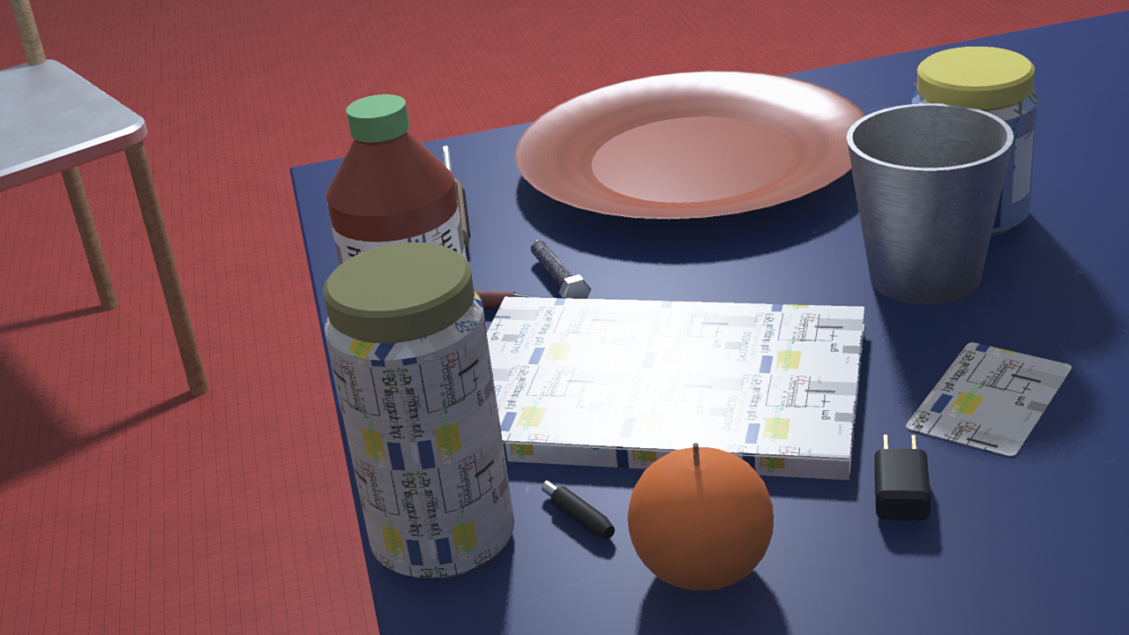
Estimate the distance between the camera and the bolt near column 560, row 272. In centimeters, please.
Approx. 85.5 cm

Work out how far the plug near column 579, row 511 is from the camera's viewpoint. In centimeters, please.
Approx. 66.7 cm

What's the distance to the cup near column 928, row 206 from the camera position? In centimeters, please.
Approx. 76.7 cm

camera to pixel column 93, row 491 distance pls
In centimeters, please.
Approx. 213.8 cm

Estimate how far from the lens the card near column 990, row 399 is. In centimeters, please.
Approx. 72.4 cm

